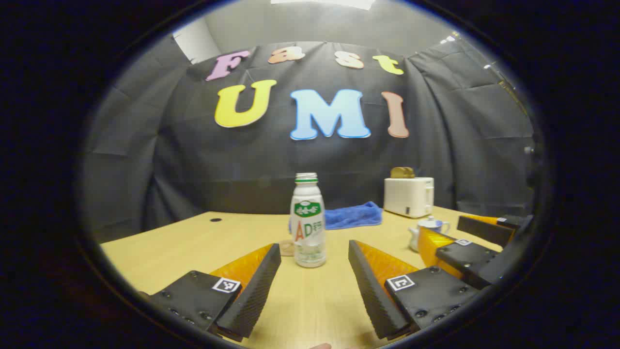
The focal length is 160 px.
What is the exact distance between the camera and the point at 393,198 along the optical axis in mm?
610

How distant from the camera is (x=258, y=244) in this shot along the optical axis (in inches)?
15.01

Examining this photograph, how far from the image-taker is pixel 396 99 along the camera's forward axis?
698 mm

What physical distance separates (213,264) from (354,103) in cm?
90.5

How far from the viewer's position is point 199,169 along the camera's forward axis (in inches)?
27.68

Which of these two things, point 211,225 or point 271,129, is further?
point 271,129

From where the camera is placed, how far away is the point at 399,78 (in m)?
0.70

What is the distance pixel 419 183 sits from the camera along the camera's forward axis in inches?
19.27

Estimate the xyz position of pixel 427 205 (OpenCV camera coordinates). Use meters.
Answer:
(0.441, 0.119, 0.454)

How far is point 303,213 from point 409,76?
114.3cm

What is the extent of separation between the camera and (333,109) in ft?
2.28

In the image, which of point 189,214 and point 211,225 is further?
point 189,214

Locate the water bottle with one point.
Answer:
(307, 221)

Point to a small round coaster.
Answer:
[286,247]

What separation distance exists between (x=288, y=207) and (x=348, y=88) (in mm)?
786

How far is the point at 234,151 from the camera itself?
2.339 feet

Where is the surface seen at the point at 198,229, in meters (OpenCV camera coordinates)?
(-0.432, 0.226, 0.451)

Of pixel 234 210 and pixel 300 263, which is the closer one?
pixel 300 263

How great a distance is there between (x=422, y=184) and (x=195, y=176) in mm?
1094
